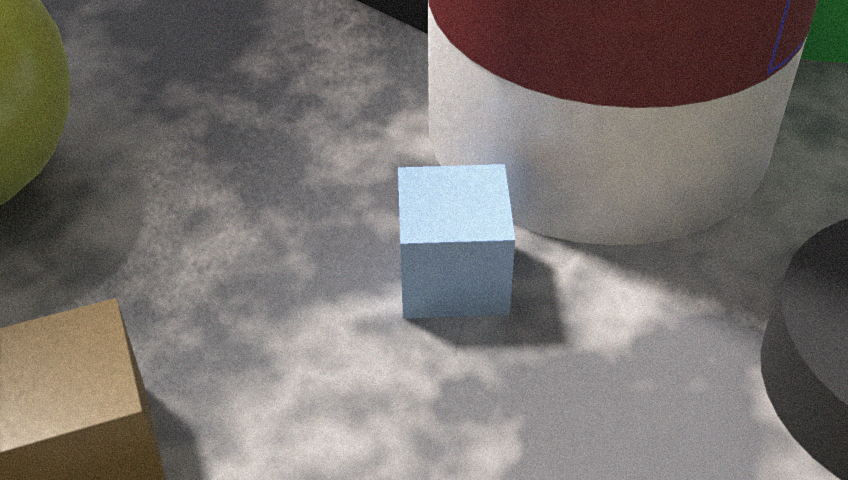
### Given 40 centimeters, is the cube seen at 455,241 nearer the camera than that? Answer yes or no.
Yes.

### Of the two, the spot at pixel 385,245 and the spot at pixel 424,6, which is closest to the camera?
spot at pixel 385,245

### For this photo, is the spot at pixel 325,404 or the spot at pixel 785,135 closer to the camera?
spot at pixel 325,404

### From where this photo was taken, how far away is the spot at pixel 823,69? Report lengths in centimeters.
29.2

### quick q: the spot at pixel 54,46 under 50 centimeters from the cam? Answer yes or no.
Yes.

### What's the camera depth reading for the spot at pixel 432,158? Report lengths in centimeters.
26.7

